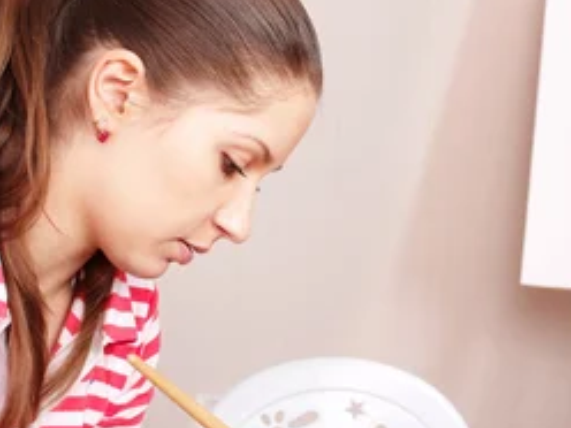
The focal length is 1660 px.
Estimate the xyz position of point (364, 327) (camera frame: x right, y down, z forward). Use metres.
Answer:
(0.13, 0.19, 2.80)

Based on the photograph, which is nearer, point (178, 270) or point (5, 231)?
point (5, 231)

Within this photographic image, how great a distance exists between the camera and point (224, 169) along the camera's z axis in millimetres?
1205

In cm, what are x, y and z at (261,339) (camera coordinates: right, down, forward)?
(-4, 21, 270)

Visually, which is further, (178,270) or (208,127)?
(178,270)

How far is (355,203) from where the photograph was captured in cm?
277

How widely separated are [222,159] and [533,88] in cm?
179

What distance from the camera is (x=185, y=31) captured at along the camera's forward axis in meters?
1.19

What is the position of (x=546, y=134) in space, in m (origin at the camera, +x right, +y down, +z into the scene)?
(0.40, -0.12, 2.53)

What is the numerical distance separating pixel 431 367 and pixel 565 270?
1.45 ft

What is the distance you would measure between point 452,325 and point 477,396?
0.47ft

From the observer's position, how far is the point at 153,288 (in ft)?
4.78

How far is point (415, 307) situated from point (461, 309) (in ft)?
0.30

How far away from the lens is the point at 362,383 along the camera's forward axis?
5.80 ft

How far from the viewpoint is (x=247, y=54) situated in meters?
1.19

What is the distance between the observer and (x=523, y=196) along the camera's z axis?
2919 mm

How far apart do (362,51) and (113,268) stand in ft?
4.77

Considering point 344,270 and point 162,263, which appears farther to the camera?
point 344,270

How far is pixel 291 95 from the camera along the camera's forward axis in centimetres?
122

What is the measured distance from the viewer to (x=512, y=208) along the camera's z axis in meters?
2.91

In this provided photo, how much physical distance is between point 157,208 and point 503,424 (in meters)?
1.84
